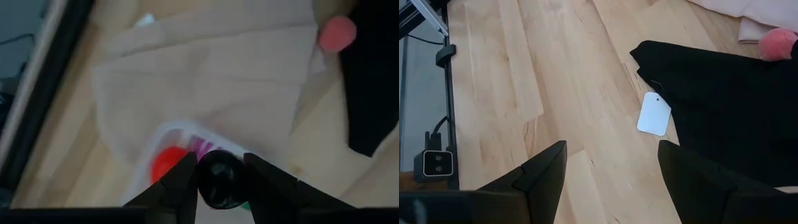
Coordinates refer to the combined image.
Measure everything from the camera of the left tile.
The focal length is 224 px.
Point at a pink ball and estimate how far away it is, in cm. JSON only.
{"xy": [338, 32], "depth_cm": 21.4}
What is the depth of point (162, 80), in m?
0.251
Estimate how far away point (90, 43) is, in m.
0.243
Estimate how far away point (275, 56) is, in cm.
24.1
